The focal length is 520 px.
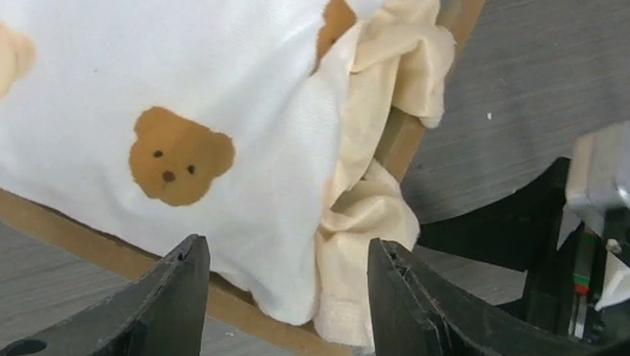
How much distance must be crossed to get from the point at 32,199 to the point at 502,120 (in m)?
0.34

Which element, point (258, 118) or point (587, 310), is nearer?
point (258, 118)

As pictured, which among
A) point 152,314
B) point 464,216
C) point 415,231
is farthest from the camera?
point 464,216

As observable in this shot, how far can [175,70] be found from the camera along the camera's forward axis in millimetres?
198

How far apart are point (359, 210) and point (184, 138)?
9.1 centimetres

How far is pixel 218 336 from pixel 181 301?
0.930ft

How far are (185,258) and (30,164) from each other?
4.39 inches

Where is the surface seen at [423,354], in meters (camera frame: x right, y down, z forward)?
(0.018, 0.029, 0.086)

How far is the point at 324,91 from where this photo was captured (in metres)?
0.22

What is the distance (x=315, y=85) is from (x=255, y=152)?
0.130 ft

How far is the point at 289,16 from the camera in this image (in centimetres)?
20.7

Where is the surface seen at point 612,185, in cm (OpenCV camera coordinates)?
(11.1, 0.3, 19.5)

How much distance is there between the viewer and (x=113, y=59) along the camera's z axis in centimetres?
19.3

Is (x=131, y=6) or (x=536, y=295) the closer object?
(x=131, y=6)

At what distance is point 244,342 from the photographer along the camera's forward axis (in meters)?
0.38

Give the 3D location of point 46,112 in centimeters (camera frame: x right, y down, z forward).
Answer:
(-9.9, -2.4, 19.1)

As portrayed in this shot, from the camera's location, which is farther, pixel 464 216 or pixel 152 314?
pixel 464 216

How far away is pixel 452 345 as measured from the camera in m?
0.07

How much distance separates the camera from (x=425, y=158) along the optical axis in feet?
1.32

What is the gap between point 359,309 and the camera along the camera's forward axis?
0.23 m

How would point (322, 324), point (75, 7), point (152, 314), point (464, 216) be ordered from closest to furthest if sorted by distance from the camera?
point (152, 314), point (75, 7), point (322, 324), point (464, 216)

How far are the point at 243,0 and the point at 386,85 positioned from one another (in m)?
0.09

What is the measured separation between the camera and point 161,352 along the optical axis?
0.297 feet
